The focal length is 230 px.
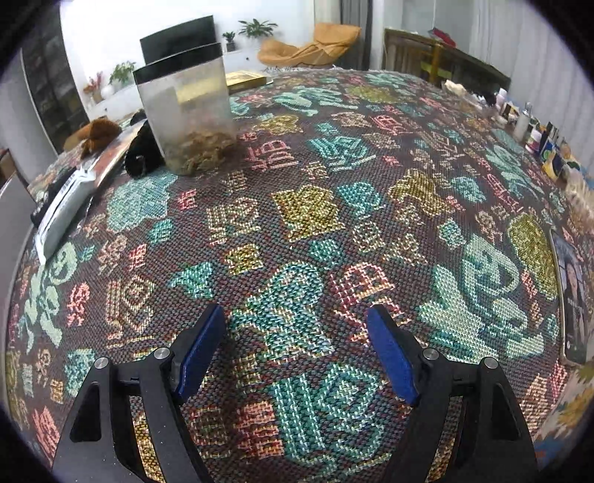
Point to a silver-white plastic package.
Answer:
[67,200]

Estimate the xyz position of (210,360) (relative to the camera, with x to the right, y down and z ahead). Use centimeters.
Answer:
(-3.6, 4.9, 8.5)

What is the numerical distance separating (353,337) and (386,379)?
0.096ft

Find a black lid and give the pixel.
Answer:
(178,62)

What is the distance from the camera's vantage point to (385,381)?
0.307 ft

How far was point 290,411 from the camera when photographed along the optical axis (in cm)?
8.8

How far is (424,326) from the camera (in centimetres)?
10.7

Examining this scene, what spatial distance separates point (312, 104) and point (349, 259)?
0.25m

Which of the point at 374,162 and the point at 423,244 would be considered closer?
the point at 423,244

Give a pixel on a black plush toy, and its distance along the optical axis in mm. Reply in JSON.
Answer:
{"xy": [143, 150], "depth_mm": 184}

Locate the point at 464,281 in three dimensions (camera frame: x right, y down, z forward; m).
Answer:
(0.112, 0.023, 0.120)

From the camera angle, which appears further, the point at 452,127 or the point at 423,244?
the point at 452,127

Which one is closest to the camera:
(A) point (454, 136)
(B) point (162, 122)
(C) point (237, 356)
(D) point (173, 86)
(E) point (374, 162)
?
(C) point (237, 356)

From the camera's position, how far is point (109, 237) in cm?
15.7

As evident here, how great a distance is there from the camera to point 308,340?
0.358ft

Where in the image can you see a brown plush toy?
(98, 132)

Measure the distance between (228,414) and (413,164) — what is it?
24.5 cm

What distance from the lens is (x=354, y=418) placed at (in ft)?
0.28

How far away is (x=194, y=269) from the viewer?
13.5cm

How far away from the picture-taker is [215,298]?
12.4 centimetres

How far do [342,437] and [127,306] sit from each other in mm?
149
